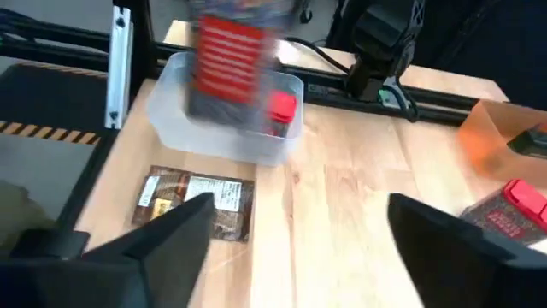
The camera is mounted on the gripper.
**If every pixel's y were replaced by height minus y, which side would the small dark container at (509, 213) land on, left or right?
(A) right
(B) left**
(A)

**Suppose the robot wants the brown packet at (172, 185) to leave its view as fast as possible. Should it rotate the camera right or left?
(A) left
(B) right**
(B)

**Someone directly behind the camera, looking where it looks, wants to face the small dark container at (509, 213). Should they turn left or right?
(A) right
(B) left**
(A)

